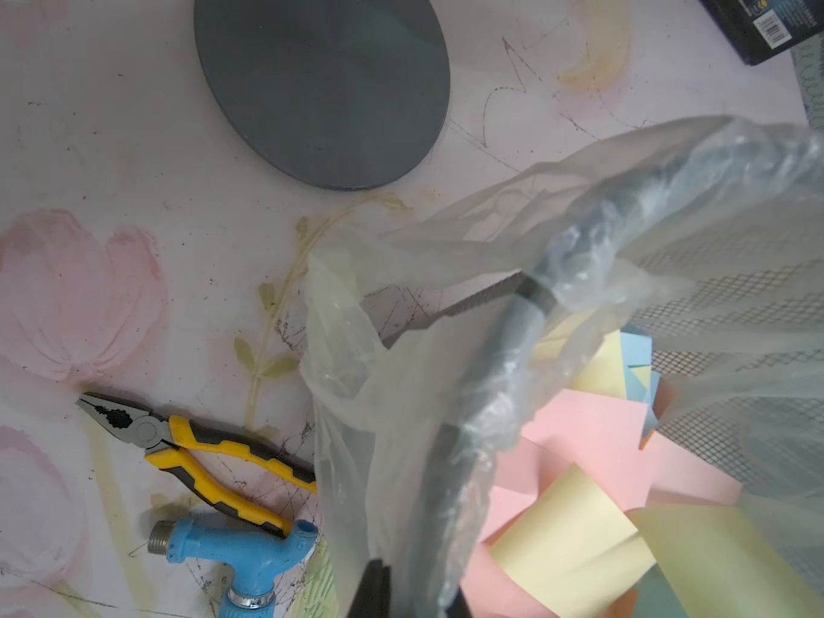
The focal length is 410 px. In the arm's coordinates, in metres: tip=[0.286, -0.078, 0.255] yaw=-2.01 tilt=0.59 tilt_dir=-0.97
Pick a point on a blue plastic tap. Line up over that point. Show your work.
Blue plastic tap: at (260, 555)
Spot straight below the gripper: (311, 432)
Gap right in the image ≈ -0.038 m
Gap up in the image ≈ -0.077 m
Image right, in the arm's axes = (cos(yaw), sin(yaw)) = (cos(-2.01), sin(-2.01)) = (-0.425, -0.905)
Image up, in the arm's axes = (-sin(yaw), cos(yaw)) = (0.905, -0.425)
Move = gap right · image right + gap up · image up = -0.038 · (-0.425, -0.905) + (-0.077) · (0.905, -0.425) = (-0.054, 0.067) m
Goal = tip + move = (0.286, -0.078) + (-0.054, 0.067) = (0.232, -0.011) m
Distance to move = √((-0.054)² + 0.067²) = 0.086 m
Lined up already (within 0.02 m)? 0.086 ≥ 0.02, so no
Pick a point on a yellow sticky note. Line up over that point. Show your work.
Yellow sticky note: at (742, 593)
Spot straight below the gripper: (311, 432)
Gap right in the image ≈ 0.171 m
Gap up in the image ≈ -0.050 m
Image right, in the arm's axes = (cos(yaw), sin(yaw)) = (cos(-2.01), sin(-2.01)) = (-0.425, -0.905)
Image up, in the arm's axes = (-sin(yaw), cos(yaw)) = (0.905, -0.425)
Move = gap right · image right + gap up · image up = 0.171 · (-0.425, -0.905) + (-0.050) · (0.905, -0.425) = (-0.118, -0.134) m
Goal = tip + move = (0.286, -0.078) + (-0.118, -0.134) = (0.168, -0.212) m
Distance to move = √((-0.118)² + (-0.134)²) = 0.179 m
Lined up already (within 0.02 m)? 0.179 ≥ 0.02, so no
